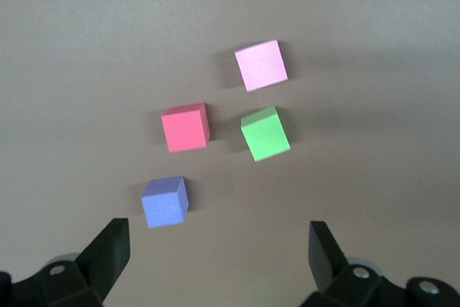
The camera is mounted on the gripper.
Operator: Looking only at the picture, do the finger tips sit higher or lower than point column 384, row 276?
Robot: Higher.
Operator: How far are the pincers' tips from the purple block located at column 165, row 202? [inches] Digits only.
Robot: 14.5
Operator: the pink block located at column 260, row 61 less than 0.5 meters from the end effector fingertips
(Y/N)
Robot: Y.
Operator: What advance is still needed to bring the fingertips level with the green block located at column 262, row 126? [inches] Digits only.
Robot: 12.3
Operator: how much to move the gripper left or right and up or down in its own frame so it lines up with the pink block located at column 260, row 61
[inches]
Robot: right by 1.6 / up by 4.8
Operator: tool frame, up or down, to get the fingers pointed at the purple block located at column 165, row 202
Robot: down
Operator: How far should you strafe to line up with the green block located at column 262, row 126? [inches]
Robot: right by 1.8
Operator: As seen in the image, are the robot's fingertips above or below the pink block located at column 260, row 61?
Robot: Below.
